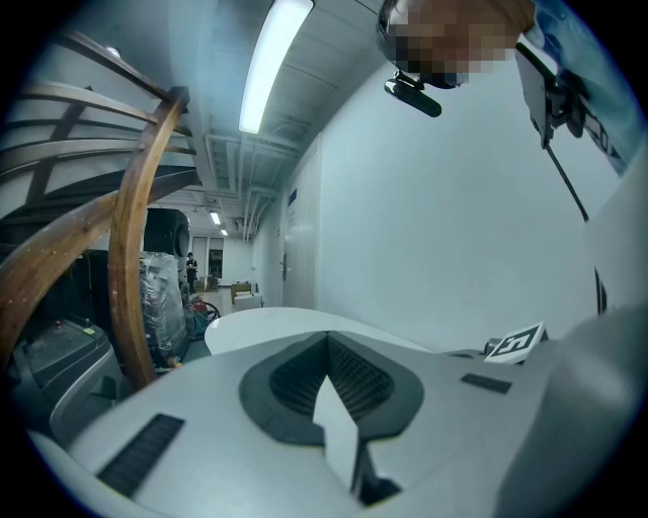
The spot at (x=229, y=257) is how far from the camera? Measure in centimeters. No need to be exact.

363 centimeters

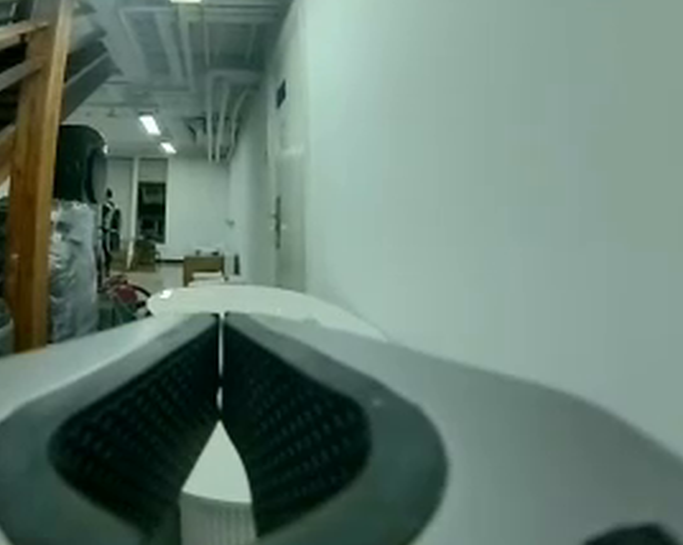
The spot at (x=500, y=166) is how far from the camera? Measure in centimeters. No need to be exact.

58 centimeters

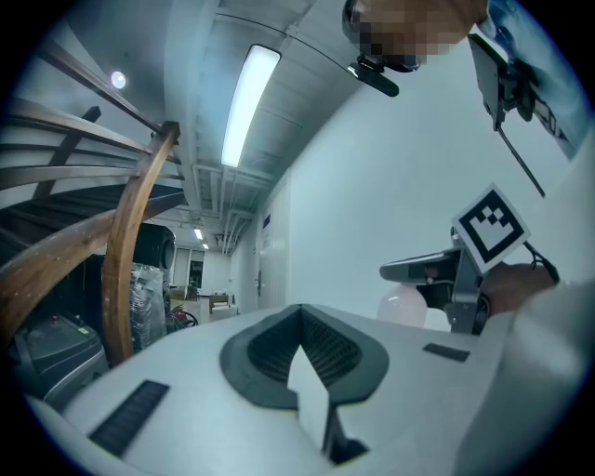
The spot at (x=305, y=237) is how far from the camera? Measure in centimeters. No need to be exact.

92 centimeters

